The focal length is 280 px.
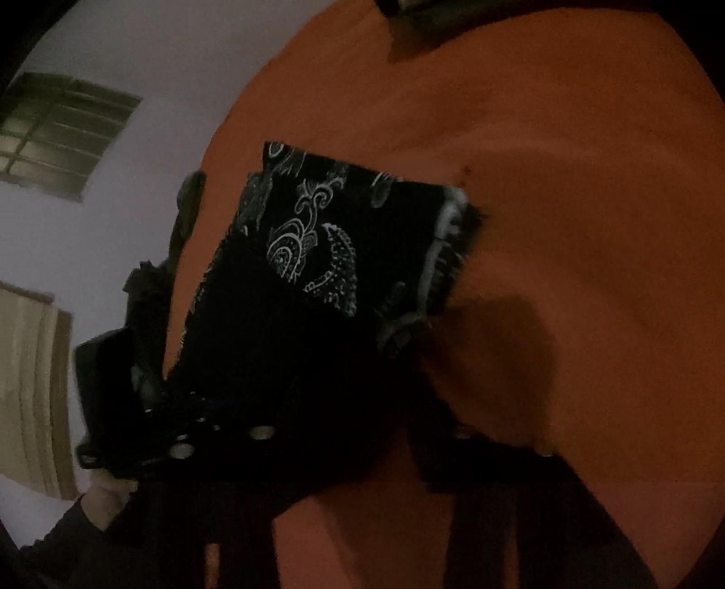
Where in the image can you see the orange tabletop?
(567, 227)

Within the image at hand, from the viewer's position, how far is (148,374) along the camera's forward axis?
50.3 cm

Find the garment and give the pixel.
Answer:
(317, 272)

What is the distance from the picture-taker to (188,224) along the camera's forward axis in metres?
0.52
